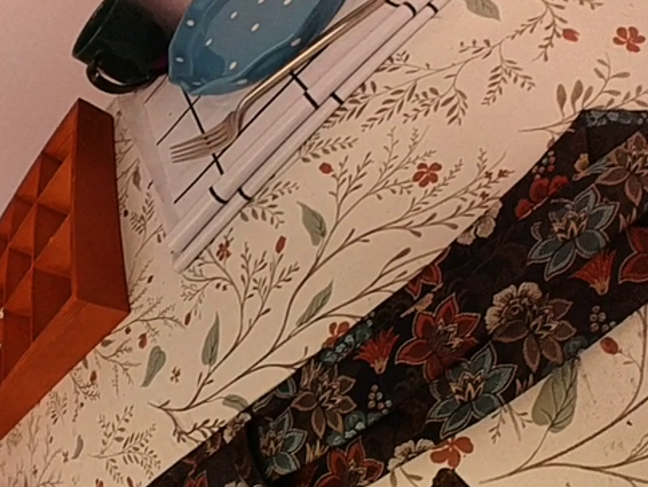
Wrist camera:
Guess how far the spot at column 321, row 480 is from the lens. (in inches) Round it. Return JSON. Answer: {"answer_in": 7}
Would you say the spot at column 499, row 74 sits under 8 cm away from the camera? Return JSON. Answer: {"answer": false}
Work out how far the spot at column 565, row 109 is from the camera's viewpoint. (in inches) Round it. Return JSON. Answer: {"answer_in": 7}
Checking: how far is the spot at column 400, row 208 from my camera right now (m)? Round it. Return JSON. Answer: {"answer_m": 0.22}
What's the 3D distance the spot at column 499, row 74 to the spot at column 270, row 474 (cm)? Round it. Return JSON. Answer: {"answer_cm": 23}
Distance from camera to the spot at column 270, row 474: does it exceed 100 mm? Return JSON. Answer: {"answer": true}
